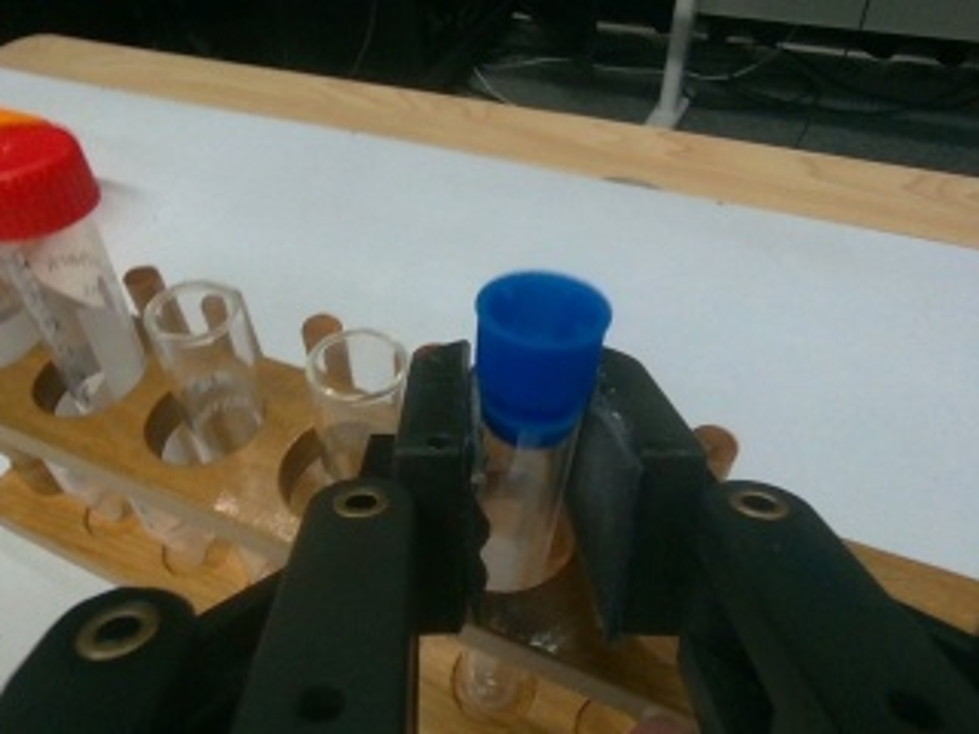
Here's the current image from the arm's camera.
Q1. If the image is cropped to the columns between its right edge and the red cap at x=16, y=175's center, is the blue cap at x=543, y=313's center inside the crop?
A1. yes

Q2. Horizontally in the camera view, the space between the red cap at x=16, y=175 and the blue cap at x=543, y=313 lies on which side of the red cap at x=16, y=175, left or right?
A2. right

